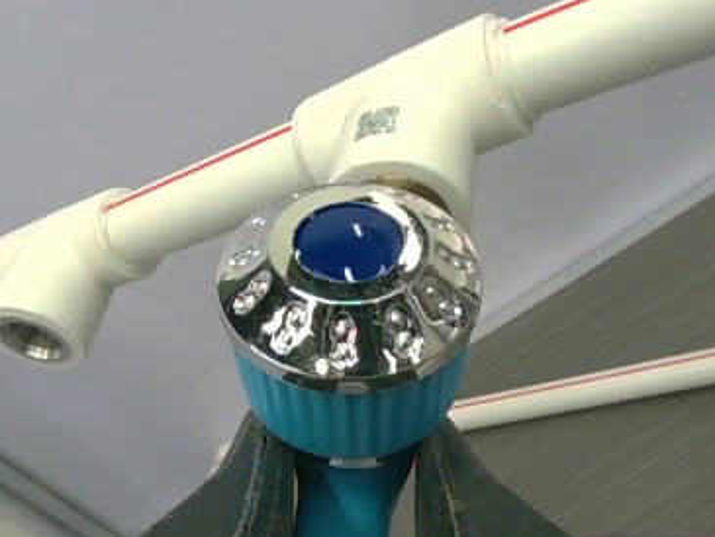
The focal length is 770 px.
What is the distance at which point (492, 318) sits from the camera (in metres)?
0.701

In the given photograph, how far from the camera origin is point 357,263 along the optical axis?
11.3 cm

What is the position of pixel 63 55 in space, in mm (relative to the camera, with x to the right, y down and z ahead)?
(-203, -146, 547)

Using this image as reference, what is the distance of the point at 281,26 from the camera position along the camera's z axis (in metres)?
0.569

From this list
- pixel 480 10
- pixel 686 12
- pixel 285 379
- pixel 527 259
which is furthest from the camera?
pixel 527 259

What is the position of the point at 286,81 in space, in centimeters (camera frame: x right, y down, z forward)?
(-5.2, -13.9, 59.0)

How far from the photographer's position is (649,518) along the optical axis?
1.603 ft

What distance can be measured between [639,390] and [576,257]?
17.9 centimetres

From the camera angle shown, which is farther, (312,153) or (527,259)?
(527,259)

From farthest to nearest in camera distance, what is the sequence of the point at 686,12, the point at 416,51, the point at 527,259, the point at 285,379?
the point at 527,259
the point at 416,51
the point at 686,12
the point at 285,379

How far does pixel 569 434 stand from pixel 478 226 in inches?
8.38

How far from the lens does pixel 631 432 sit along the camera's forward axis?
1.771ft

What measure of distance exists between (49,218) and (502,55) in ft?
0.566

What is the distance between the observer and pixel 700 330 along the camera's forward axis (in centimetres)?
56.7

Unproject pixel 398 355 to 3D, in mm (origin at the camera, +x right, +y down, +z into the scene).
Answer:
(6, 12, 108)

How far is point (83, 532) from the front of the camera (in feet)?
2.436

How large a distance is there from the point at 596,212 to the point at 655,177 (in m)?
0.061

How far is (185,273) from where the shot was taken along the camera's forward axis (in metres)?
0.657

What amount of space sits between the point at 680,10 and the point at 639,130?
53.9 cm

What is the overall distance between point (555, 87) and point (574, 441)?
0.422 meters

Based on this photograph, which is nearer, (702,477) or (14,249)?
(14,249)

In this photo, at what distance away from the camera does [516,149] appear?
2.172 ft
